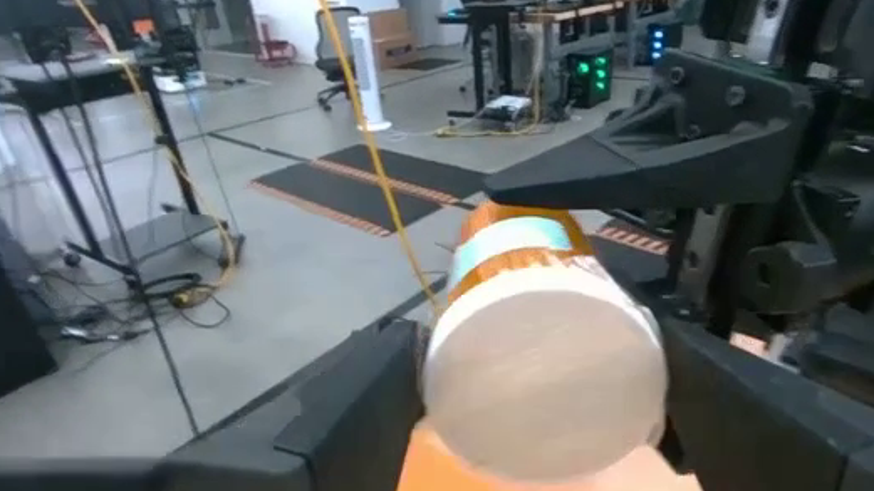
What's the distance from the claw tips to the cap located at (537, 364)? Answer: ~12 mm
